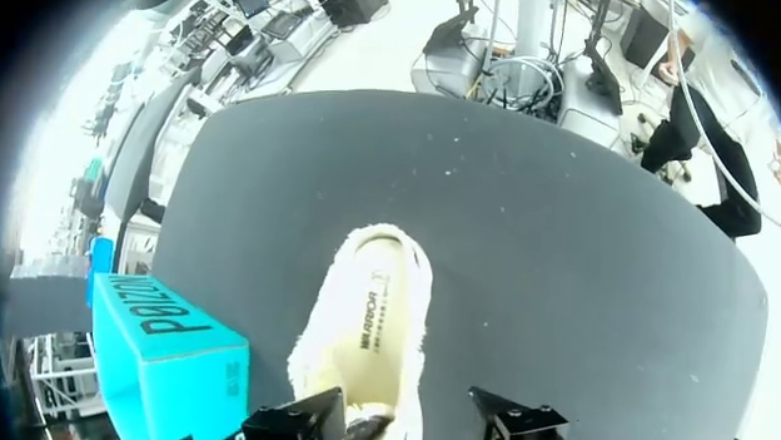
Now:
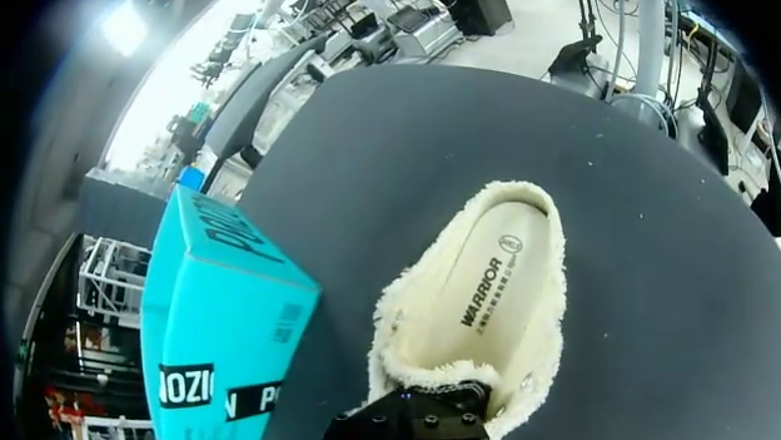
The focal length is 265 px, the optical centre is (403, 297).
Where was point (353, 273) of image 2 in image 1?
[270, 321]
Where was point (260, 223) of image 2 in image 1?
[179, 289]
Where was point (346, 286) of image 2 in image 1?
[268, 333]
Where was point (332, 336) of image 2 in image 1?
[271, 378]
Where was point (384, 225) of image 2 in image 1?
[282, 272]
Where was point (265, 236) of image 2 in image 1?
[187, 301]
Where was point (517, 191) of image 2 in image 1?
[375, 234]
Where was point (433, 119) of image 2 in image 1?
[303, 157]
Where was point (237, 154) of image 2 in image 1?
[138, 211]
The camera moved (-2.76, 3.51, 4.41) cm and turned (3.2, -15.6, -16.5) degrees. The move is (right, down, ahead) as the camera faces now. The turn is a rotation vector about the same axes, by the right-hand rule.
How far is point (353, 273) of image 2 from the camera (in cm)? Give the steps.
Match in image 1: (270, 321)
Lens distortion: too large to triangulate
Depth ≈ 26.6 cm
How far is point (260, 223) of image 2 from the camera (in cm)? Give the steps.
Match in image 1: (179, 289)
Lens distortion: too large to triangulate
Depth ≈ 38.9 cm
